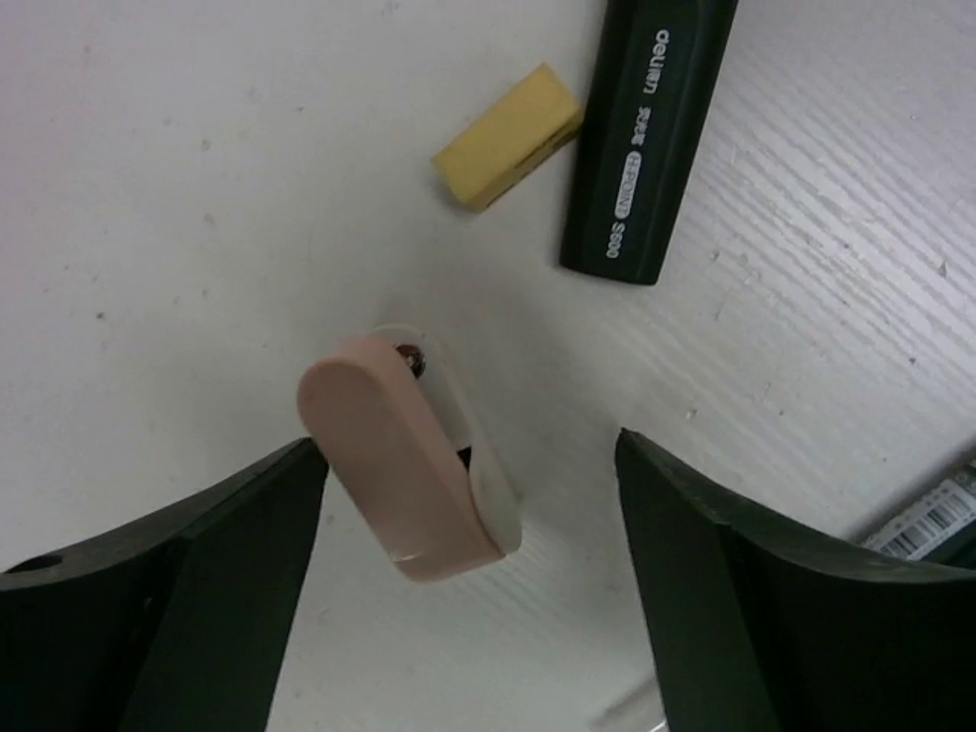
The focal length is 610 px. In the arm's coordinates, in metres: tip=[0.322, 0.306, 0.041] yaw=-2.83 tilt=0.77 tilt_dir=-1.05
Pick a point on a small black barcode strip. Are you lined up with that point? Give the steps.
Small black barcode strip: pixel (940, 525)
Where the gripper would land if lowered straight down: (469, 448)
Offset right in the picture ≈ 0.108 m
Offset up in the picture ≈ -0.016 m
Picture right, in the arm's axes = (cos(yaw), sin(yaw)) = (cos(-2.83), sin(-2.83)) = (-0.952, -0.307)
Picture up, in the arm's axes = (-sin(yaw), cos(yaw)) = (0.307, -0.952)
Move = offset right × picture right + offset up × picture up = 0.108 × (-0.952, -0.307) + (-0.016) × (0.307, -0.952) = (-0.108, -0.018) m
New position = tip + move = (0.322, 0.306) + (-0.108, -0.018) = (0.214, 0.288) m
Distance to move = √((-0.108)² + (-0.018)²) = 0.109 m
Lined up (within 0.02 m)? 0.109 ≥ 0.02, so no
